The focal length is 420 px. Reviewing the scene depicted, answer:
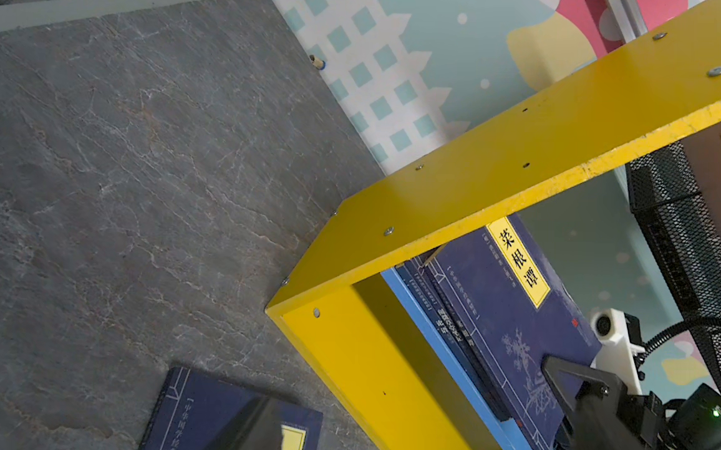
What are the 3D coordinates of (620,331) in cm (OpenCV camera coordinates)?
(27.0, 10.3, 40.7)

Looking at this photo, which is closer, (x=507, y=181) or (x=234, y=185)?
(x=507, y=181)

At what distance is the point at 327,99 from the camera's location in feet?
2.106

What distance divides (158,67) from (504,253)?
371 millimetres

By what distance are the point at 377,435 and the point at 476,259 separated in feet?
0.739

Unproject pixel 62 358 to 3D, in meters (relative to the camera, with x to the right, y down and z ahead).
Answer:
(-0.178, 0.074, 0.295)

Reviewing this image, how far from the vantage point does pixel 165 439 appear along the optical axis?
0.317 m

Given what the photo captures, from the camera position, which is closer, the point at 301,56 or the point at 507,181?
the point at 507,181

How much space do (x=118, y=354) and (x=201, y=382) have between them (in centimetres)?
5.9

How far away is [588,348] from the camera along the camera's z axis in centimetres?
41.6

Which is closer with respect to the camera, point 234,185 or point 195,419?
point 195,419

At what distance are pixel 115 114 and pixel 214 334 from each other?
0.618 feet

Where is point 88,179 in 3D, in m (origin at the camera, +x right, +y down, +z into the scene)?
(-0.196, -0.034, 0.341)

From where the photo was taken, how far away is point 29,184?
0.312 metres

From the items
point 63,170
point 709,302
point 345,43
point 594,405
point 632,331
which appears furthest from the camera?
point 345,43

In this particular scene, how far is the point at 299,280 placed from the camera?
428 millimetres

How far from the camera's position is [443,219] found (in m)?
0.321

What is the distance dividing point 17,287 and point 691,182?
2.018ft

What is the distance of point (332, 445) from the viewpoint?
1.416 feet

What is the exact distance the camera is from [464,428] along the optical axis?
1.960 feet

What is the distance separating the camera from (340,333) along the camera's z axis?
474 mm

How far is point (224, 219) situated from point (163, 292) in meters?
0.089

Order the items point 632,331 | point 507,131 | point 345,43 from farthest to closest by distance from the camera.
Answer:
point 345,43 → point 632,331 → point 507,131
